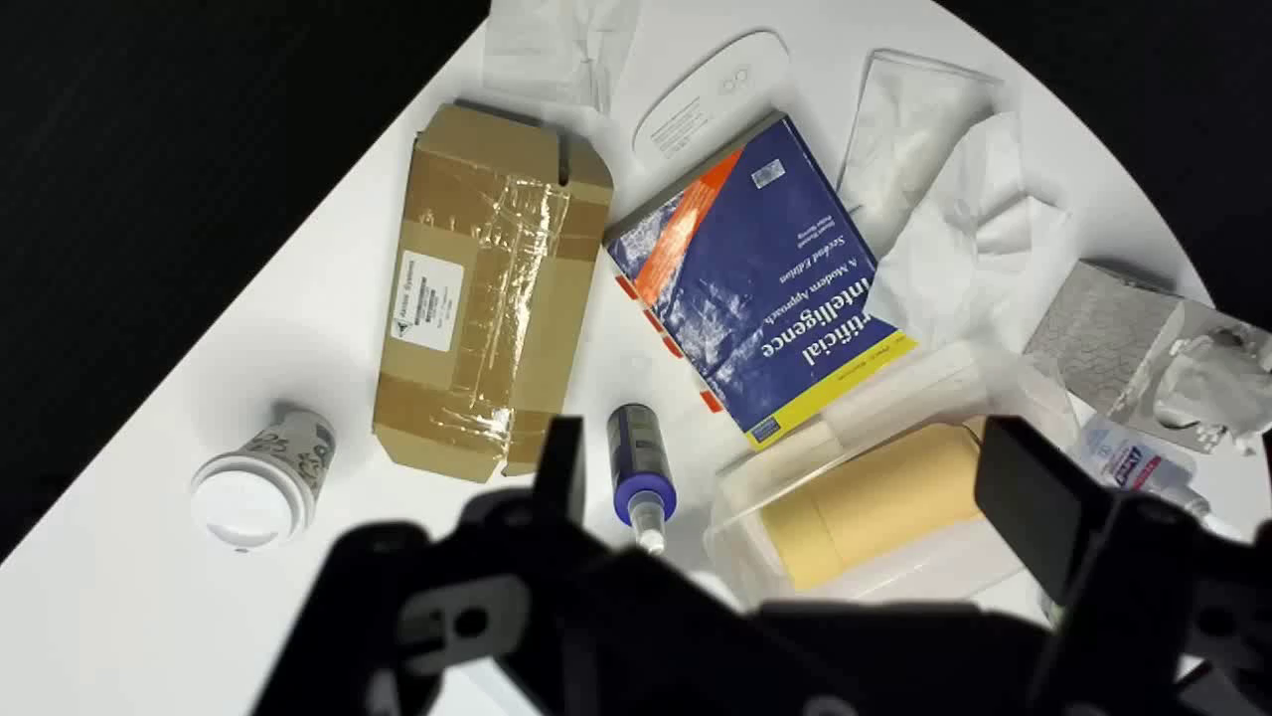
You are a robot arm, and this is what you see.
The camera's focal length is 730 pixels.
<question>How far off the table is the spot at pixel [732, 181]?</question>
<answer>1.3 in.</answer>
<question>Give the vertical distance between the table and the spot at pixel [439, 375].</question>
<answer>2.2 in.</answer>
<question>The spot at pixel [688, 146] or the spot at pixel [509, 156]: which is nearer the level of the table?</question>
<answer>The spot at pixel [688, 146].</answer>
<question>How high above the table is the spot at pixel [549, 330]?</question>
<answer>2.4 in.</answer>
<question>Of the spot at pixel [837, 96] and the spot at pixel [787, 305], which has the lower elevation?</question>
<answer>The spot at pixel [837, 96].</answer>
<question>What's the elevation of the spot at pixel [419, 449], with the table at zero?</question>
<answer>2.1 in.</answer>
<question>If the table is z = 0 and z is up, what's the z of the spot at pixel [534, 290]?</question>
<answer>2.4 in.</answer>
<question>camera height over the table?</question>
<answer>25.0 in.</answer>
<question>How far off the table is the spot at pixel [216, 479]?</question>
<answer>5.0 in.</answer>
